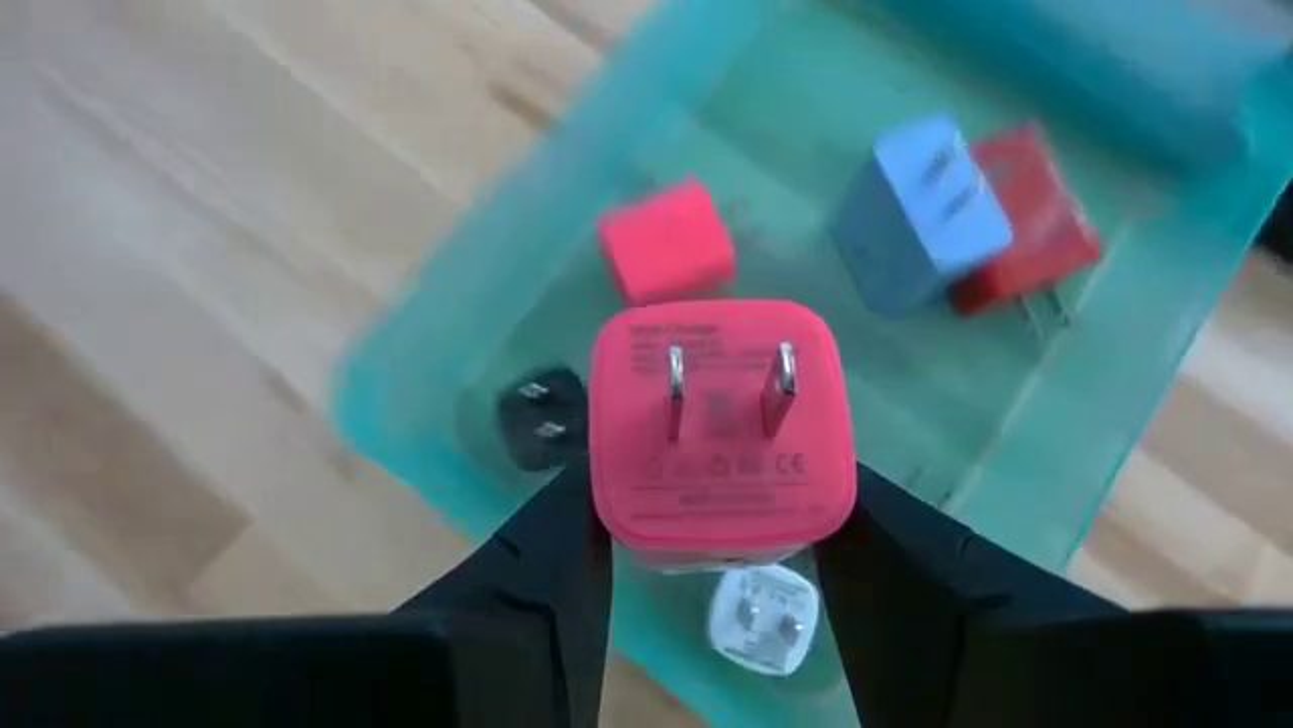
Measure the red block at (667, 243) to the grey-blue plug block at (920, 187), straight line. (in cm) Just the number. 8.1
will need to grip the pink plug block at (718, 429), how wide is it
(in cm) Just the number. 3.4
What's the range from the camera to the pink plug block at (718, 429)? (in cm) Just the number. 8.5
